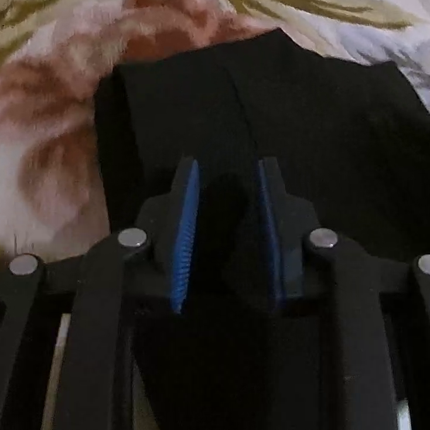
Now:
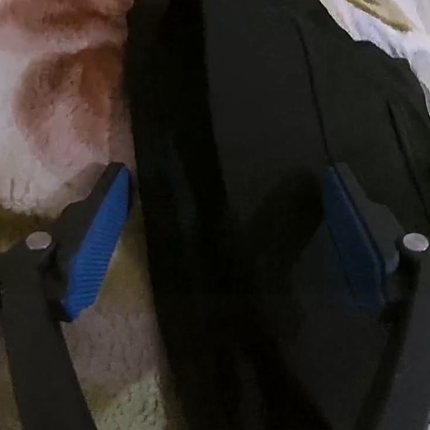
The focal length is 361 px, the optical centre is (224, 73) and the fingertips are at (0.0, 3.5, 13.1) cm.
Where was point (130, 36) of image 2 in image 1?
[97, 114]
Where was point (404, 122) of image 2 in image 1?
[385, 126]
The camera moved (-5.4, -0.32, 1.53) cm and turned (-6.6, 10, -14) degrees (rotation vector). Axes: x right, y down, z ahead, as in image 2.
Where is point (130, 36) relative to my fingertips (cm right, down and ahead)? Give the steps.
In image 1: (97, 114)
Lens distortion: small
With the camera's turn undone = (97, 114) rotated by (6.6, -10, 14) degrees = (20, 32)
Parallax in x = 20 - 130 = -110 px
Pixels from centre = 20 - 224 = -204 px
Depth = (focal length * move right - pixels from centre * move ahead) / parallax = (361 * (-5.4) - (-204) * 1.53) / (-110) = (-1949.4 - (-312.12)) / (-110) = -1637.28 / (-110) = 14.9 cm
Right of the camera = (x - centre x) * depth / focal length = (130 - 224) * 14.9 / 361 = -3.9 cm
Down from the camera = (y - centre y) * depth / focal length = (36 - 73) * 14.9 / 361 = -1.5 cm
From the fingertips = (right, down, depth) - fingertips = (-3.9, -1.5, 14.9) - (0.0, 3.5, 13.1) = (-3.9, -5.0, 1.8) cm
Is that point where the fingertips would close? no
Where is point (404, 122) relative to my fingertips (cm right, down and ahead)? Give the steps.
In image 1: (385, 126)
Lens distortion: too large to triangulate
Depth: about 17.4 cm
Right of the camera: about 9.6 cm
Down from the camera: about 2.6 cm
From the fingertips = (right, down, depth) - fingertips = (9.6, 2.6, 17.4) - (0.0, 3.5, 13.1) = (9.6, -0.9, 4.3) cm
Is that point where the fingertips would close? no
